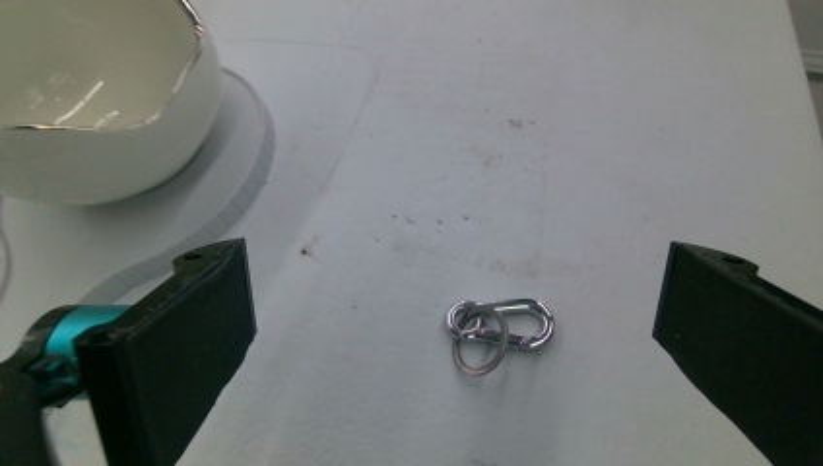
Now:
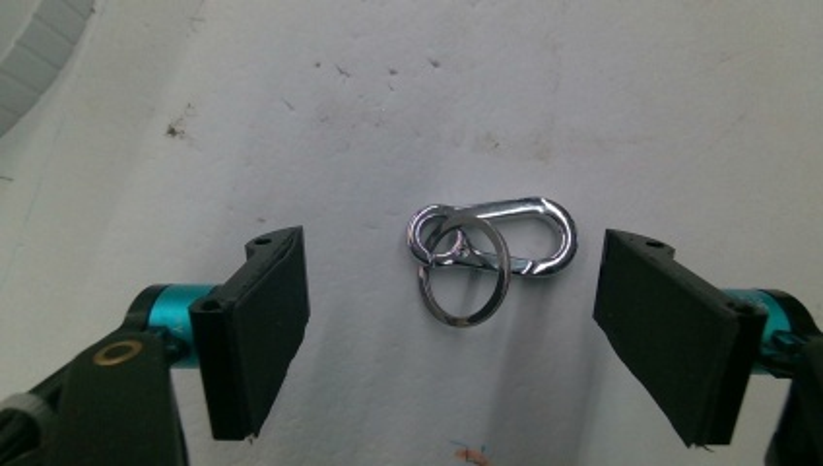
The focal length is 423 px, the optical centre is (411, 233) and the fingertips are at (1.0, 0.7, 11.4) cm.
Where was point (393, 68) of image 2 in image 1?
[440, 220]
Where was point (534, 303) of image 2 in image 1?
[528, 368]
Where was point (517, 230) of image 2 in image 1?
[515, 319]
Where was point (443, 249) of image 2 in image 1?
[469, 327]
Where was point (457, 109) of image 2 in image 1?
[479, 245]
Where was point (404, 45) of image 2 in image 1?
[448, 207]
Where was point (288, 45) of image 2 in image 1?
[377, 205]
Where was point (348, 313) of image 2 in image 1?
[406, 369]
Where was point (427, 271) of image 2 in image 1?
[458, 342]
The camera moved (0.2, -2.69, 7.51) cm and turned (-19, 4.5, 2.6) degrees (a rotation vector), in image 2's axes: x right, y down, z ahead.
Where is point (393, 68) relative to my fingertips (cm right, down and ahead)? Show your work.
Match in image 1: (440, 220)
Lens distortion: small
Corrected for the turn = (440, 220) rotated by (19, -4.5, -2.6) degrees = (403, 72)
Disparity in x = 403 - 393 = 10 px
Pixels from centre = 403 - 411 = -8 px
Depth = (focal length · move right - pixels from centre · move ahead) / disparity = (423 · 0.2 - (-8) · 7.51) / 10 = (84.6 - (-60.08)) / 10 = 144.68 / 10 = 14.5 cm
Right of the camera = (x - centre x) · depth / focal length = (393 - 411) · 14.5 / 423 = -0.6 cm
Down from the camera = (y - centre y) · depth / focal length = (68 - 233) · 14.5 / 423 = -5.7 cm
Offset = (right, down, depth) - fingertips = (-0.6, -5.7, 14.5) - (1.0, 0.7, 11.4) = (-1.6, -6.4, 3.1) cm
Between the fingers? no
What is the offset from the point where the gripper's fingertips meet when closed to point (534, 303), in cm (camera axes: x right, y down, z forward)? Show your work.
Match in image 1: (528, 368)
Lens distortion: small
Corrected for the turn = (528, 368) rotated by (19, -4.5, -2.6) degrees = (491, 218)
Disparity in y = 218 - 303 = -85 px
Pixels from centre = 218 - 233 = -15 px
Depth = (focal length · move down - pixels from centre · move ahead) / disparity = (423 · (-2.69) - (-15) · 7.51) / (-85) = (-1137.87 - (-112.65)) / (-85) = -1025.22 / (-85) = 12.1 cm
Right of the camera = (x - centre x) · depth / focal length = (534 - 411) · 12.1 / 423 = 3.5 cm
Down from the camera = (y - centre y) · depth / focal length = (303 - 233) · 12.1 / 423 = 2.0 cm
Offset = (right, down, depth) - fingertips = (3.5, 2.0, 12.1) - (1.0, 0.7, 11.4) = (2.5, 1.3, 0.7) cm
Between the fingers? maybe
